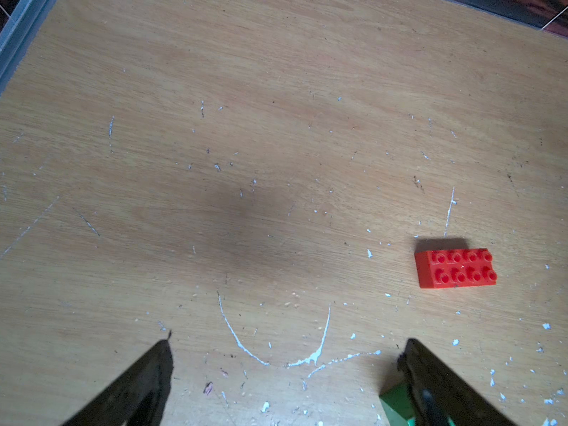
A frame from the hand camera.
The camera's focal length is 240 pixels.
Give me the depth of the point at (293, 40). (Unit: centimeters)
Around 28.5 cm
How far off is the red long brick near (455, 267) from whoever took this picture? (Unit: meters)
Around 0.222 m
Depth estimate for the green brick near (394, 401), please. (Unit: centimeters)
Around 19.0 cm
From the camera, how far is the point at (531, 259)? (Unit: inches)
Around 10.1 in
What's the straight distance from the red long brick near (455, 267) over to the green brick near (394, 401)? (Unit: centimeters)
Around 12.1 cm
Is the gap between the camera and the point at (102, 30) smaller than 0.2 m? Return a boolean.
False
